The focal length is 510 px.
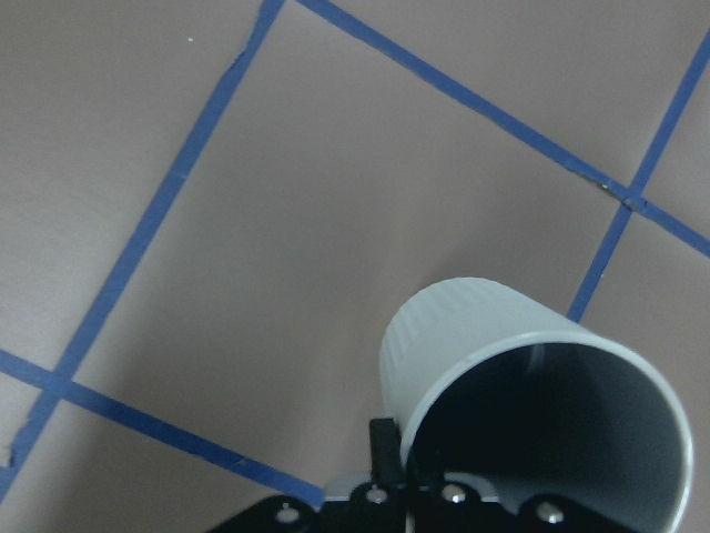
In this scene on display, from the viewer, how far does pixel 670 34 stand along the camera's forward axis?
0.324 metres

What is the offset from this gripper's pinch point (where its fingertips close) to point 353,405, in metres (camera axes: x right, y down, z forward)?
(-0.016, 0.020, 0.128)

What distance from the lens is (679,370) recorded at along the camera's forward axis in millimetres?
330

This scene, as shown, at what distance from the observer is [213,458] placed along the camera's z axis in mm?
274

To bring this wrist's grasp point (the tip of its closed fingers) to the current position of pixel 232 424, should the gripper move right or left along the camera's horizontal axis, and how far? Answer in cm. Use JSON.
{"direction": "left", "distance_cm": 8.0}

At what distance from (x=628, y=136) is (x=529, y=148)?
68 millimetres

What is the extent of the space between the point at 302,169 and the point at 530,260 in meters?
0.146

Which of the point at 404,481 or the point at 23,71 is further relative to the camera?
the point at 23,71

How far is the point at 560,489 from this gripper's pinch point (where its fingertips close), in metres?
0.069

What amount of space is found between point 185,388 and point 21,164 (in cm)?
13.9

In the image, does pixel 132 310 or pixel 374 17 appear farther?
pixel 374 17

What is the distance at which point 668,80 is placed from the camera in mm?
324

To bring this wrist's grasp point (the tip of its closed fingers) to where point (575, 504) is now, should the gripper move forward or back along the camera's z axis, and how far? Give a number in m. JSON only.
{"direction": "back", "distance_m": 0.053}

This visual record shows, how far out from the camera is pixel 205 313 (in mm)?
273

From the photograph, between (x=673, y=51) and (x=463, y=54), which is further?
(x=673, y=51)

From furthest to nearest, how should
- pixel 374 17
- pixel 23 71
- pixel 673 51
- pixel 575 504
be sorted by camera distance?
pixel 673 51
pixel 374 17
pixel 23 71
pixel 575 504

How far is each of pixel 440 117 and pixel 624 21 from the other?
0.136 metres

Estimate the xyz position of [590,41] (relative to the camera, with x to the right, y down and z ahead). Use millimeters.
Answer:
(141, -137, 313)

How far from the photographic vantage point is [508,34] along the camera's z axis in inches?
11.93

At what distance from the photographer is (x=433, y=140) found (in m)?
0.295

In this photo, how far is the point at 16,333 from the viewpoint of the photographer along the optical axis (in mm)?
255

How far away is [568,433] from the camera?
0.658ft

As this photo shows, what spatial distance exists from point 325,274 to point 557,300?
143 millimetres

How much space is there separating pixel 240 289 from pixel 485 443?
5.74 inches

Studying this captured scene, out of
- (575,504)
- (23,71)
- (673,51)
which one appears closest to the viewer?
(575,504)

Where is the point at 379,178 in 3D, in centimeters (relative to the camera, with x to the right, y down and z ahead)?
(1.1, -4.9, 29.0)

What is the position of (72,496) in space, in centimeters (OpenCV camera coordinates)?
(-14.7, 11.8, 26.1)
